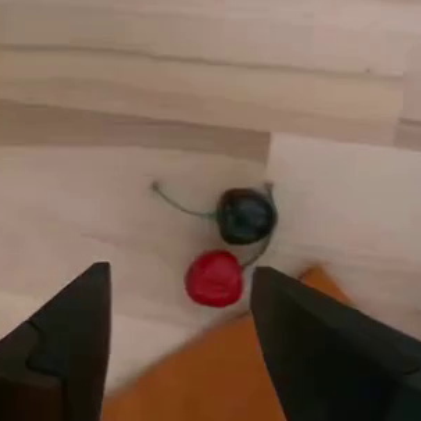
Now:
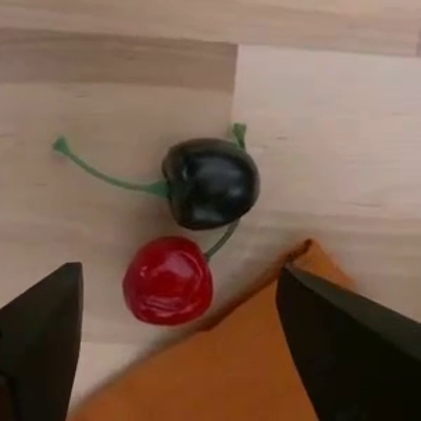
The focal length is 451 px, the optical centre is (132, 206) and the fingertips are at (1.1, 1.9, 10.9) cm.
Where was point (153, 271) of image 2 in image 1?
[205, 270]
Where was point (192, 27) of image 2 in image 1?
[241, 120]
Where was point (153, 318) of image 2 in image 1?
[204, 301]
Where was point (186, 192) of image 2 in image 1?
[228, 219]
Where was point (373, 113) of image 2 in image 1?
[364, 182]
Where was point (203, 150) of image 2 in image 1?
[242, 195]
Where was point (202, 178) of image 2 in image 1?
[240, 211]
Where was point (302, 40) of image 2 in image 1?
[313, 133]
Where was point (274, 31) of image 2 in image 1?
[295, 126]
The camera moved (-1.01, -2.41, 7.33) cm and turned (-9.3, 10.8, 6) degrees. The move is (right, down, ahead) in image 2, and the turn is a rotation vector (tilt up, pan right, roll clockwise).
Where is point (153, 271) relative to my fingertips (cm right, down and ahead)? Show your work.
Match in image 1: (205, 270)
Lens distortion: small
Without the rotation = (205, 270) rotated by (9.3, -10.8, -6) degrees = (121, 193)
Disparity in y = 193 - 271 = -78 px
Pixels from centre = 193 - 206 = -13 px
Depth = (focal length · move down - pixels from centre · move ahead) / disparity = (451 · (-2.41) - (-13) · 7.33) / (-78) = (-1086.91 - (-95.29)) / (-78) = -991.62 / (-78) = 12.7 cm
Right of the camera = (x - centre x) · depth / focal length = (153 - 132) · 12.7 / 451 = 0.6 cm
Down from the camera = (y - centre y) · depth / focal length = (271 - 206) · 12.7 / 451 = 1.8 cm
From the fingertips = (right, down, depth) - fingertips = (0.6, 1.8, 12.7) - (1.1, 1.9, 10.9) = (-0.5, -0.1, 1.8) cm
Would the fingertips close on that exact spot? no
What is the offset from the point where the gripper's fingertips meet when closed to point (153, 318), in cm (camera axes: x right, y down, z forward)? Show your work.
Match in image 1: (204, 301)
Lens distortion: small
Without the rotation = (204, 301) rotated by (9.3, -10.8, -6) degrees = (123, 222)
Disparity in y = 222 - 318 = -96 px
Pixels from centre = 222 - 206 = 16 px
Depth = (focal length · move down - pixels from centre · move ahead) / disparity = (451 · (-2.41) - 16 · 7.33) / (-96) = (-1086.91 - 117.28) / (-96) = -1204.19 / (-96) = 12.5 cm
Right of the camera = (x - centre x) · depth / focal length = (153 - 132) · 12.5 / 451 = 0.6 cm
Down from the camera = (y - centre y) · depth / focal length = (318 - 206) · 12.5 / 451 = 3.1 cm
From the fingertips = (right, down, depth) - fingertips = (0.6, 3.1, 12.5) - (1.1, 1.9, 10.9) = (-0.5, 1.2, 1.6) cm
Would the fingertips close on that exact spot? no
